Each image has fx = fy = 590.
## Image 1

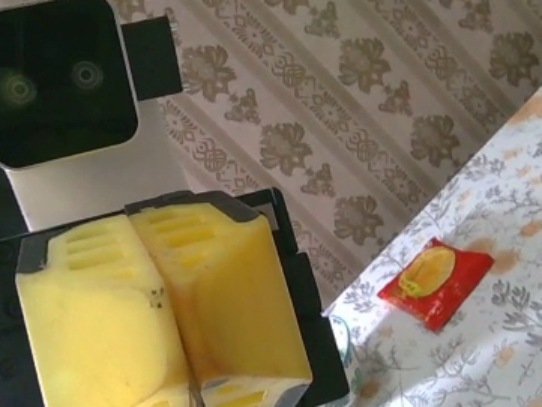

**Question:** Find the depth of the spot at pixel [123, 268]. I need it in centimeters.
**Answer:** 10.0 cm

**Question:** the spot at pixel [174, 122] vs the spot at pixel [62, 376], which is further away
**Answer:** the spot at pixel [174, 122]

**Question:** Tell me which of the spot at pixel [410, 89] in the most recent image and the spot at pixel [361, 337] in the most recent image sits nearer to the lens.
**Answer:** the spot at pixel [361, 337] in the most recent image

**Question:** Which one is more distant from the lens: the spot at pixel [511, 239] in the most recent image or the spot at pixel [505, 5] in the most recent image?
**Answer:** the spot at pixel [505, 5] in the most recent image

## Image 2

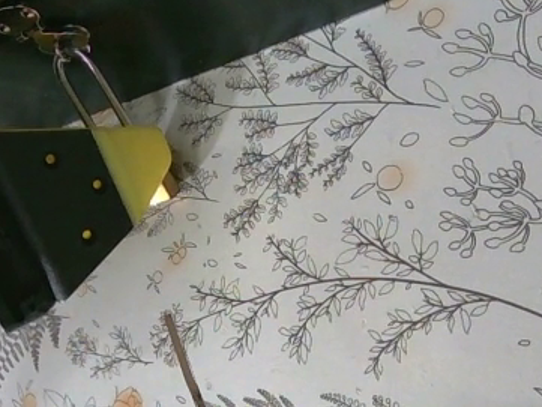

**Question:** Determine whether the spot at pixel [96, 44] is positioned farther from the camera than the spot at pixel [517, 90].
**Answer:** yes

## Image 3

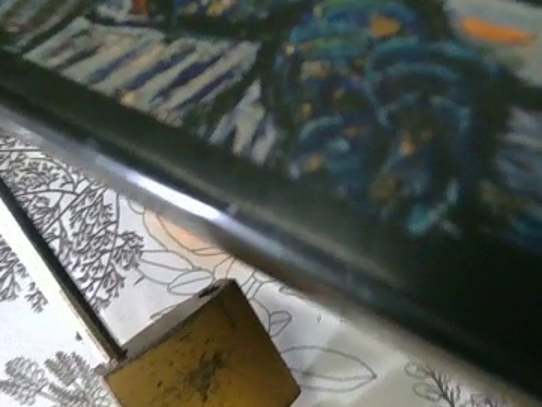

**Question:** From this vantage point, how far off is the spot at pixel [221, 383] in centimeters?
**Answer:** 9.4 cm

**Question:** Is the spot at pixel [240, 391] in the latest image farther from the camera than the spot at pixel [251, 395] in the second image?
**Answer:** no

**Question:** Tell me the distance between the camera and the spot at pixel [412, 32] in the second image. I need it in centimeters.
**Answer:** 20.6 cm

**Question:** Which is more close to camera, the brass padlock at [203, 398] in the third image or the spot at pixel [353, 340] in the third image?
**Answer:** the brass padlock at [203, 398] in the third image

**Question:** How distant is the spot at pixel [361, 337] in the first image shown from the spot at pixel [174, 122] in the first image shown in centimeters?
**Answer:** 33.5 cm

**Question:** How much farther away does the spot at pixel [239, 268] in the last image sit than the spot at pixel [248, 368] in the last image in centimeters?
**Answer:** 3.3 cm

